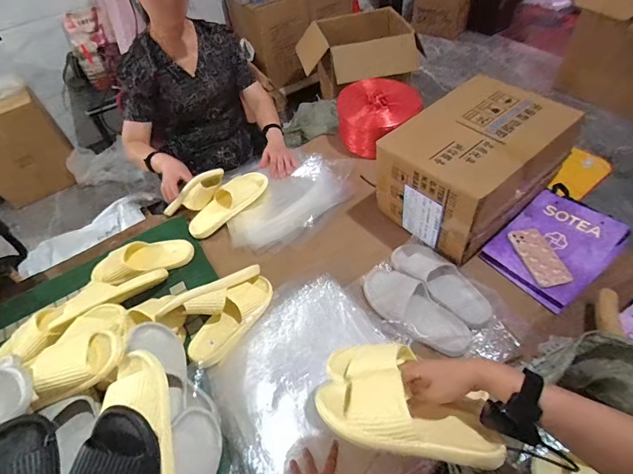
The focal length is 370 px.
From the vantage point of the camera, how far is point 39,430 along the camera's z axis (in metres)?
0.542

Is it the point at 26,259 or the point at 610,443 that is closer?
the point at 610,443

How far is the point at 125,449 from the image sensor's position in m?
0.534

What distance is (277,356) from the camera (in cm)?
76.0

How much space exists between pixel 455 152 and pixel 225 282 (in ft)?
1.942

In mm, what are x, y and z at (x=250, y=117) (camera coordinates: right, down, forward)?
(-229, -418, 1295)

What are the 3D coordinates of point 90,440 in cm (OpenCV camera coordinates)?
(-31.5, 28.5, 52.6)

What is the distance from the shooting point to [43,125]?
1892 millimetres

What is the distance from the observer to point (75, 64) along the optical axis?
1.866 metres

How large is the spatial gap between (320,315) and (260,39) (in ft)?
5.871

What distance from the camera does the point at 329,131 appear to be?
3.965ft

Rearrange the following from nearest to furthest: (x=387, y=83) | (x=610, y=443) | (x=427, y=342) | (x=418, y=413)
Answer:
(x=610, y=443), (x=418, y=413), (x=427, y=342), (x=387, y=83)

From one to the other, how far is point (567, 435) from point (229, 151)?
1.182 meters

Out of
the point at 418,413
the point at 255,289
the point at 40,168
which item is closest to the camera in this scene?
the point at 418,413

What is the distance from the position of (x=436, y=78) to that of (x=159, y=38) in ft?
5.377

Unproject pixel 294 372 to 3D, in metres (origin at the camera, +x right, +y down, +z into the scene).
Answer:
(-0.043, 0.270, 0.739)

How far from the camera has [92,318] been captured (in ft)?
2.543

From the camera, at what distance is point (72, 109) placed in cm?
204.9

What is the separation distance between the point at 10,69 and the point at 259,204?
172.8cm

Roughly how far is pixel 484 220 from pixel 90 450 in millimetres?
788

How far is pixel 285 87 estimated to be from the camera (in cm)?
218.3

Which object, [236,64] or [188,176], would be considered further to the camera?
[236,64]
